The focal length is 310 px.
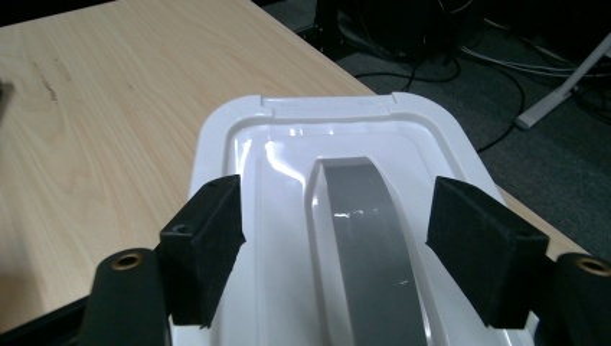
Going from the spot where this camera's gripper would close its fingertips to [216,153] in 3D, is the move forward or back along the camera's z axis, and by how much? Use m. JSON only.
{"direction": "forward", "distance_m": 0.069}

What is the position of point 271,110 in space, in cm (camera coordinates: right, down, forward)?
(-2.2, -4.1, 20.5)

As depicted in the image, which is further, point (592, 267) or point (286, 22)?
point (286, 22)

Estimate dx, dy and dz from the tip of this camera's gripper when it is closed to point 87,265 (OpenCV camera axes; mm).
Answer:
(-195, 73, 153)

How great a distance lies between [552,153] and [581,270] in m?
1.655

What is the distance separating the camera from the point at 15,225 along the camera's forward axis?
0.282 meters

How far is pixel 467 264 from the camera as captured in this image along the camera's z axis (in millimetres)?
83

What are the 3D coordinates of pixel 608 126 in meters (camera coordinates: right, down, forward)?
(1.457, -0.225, 1.496)

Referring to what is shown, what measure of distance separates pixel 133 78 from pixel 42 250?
237 millimetres

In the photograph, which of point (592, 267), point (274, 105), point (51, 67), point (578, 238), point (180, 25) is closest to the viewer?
point (592, 267)

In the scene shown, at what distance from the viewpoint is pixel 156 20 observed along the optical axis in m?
0.496

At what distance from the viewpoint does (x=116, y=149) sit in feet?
1.117

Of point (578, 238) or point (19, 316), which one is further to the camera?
point (578, 238)

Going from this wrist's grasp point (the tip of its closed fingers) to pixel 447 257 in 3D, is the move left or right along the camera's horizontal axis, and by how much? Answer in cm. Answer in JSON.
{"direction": "right", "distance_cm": 3.3}

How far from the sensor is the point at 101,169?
0.324m

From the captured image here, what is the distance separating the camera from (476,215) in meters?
0.080

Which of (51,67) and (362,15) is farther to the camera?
(362,15)

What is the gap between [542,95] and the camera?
1.607 metres

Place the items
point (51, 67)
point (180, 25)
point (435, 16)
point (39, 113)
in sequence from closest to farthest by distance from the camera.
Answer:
point (39, 113) → point (51, 67) → point (180, 25) → point (435, 16)

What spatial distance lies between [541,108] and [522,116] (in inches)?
5.46

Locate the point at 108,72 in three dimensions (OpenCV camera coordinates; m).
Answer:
(-0.262, -0.134, 0.415)

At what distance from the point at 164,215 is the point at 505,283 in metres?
0.291

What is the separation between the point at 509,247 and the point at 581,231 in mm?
1451

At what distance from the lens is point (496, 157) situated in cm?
131.5

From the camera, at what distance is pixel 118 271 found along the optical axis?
2.37 inches

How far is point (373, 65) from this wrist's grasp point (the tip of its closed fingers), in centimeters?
166.8

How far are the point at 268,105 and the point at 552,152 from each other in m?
1.603
